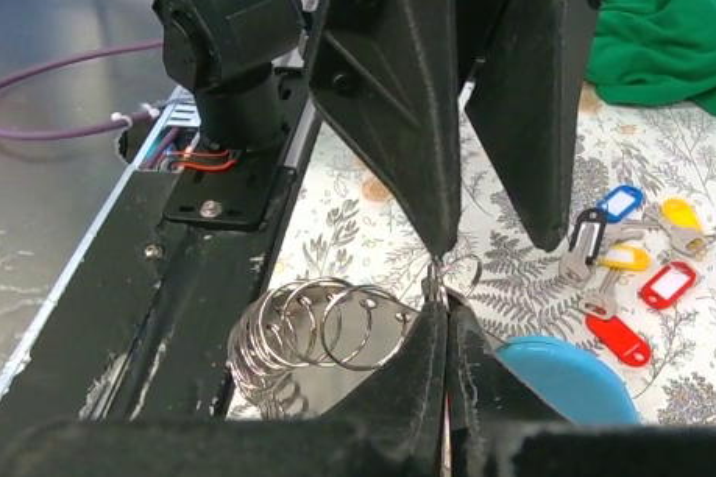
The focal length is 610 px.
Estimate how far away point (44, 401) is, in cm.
34.0
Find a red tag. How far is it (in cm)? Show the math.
Pixel: (630, 349)
Endpoints: (600, 318), (646, 364)
Span in pixels = √((646 − 600)² + (364 − 318)²) = 65 px
True span ≈ 4.1 cm
Distance from the camera = focal length × true span / span in pixels = 610 × 4.1 / 65 = 38.5 cm
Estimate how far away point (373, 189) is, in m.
0.473
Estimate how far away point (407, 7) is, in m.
0.155
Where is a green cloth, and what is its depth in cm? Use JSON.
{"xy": [673, 42], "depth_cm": 54.9}
